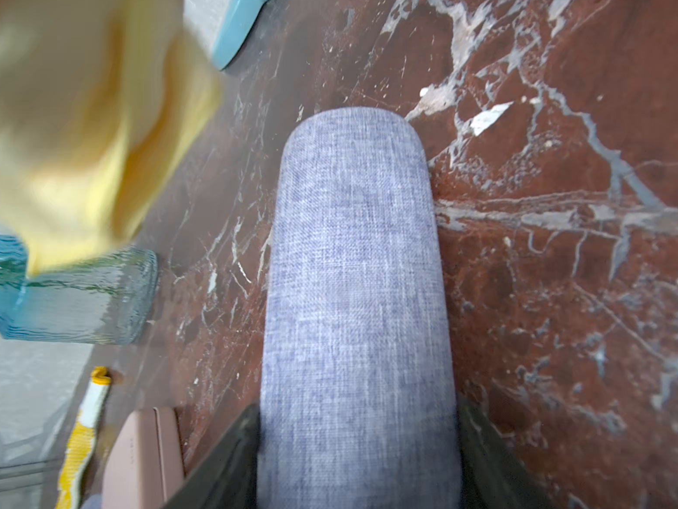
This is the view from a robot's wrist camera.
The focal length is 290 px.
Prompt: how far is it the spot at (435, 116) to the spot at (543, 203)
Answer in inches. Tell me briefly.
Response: 2.7 inches

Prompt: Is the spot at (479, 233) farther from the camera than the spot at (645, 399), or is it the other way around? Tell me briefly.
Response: The spot at (479, 233) is deeper.

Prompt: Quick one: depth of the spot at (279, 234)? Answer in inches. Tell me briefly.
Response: Close to 4.2 inches.

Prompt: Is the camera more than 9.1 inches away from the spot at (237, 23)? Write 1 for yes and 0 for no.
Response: 1

